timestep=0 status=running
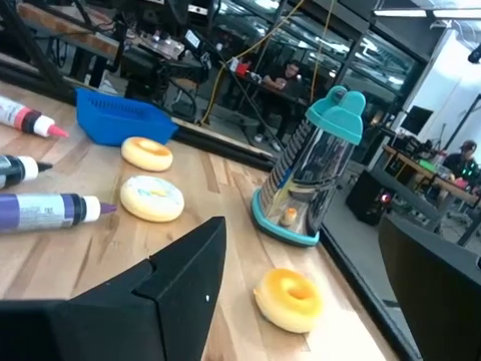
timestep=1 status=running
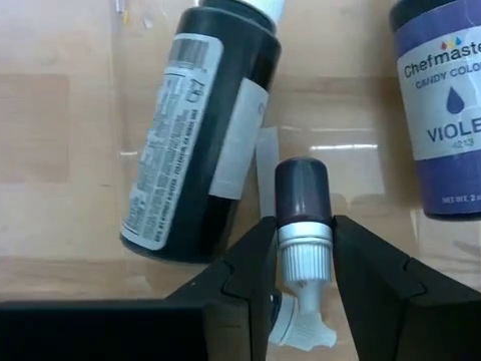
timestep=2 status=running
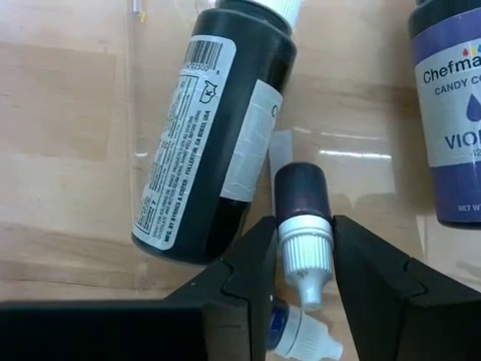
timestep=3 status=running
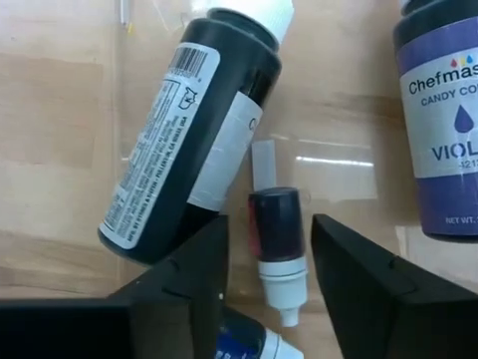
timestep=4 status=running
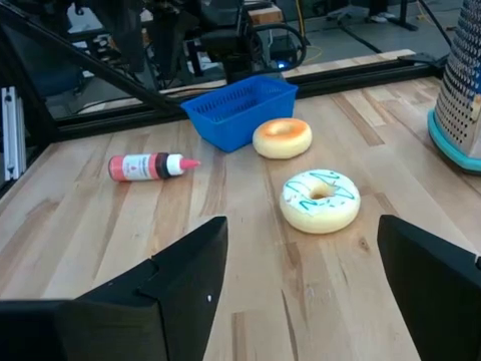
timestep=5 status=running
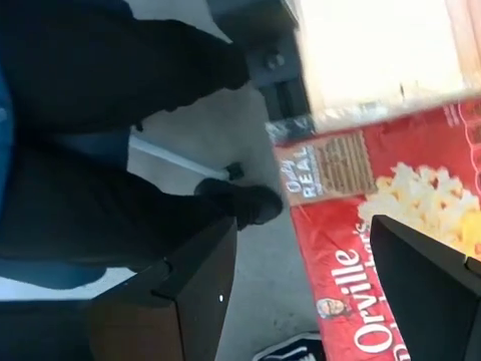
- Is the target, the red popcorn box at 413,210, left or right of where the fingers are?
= right
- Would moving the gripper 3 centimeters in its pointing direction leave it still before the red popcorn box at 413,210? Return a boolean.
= true
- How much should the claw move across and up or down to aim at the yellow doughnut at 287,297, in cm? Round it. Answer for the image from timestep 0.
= left by 0, down by 19
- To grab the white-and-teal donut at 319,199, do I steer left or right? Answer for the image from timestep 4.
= right
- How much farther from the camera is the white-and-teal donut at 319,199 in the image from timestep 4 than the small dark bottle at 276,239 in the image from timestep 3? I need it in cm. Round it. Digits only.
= 23
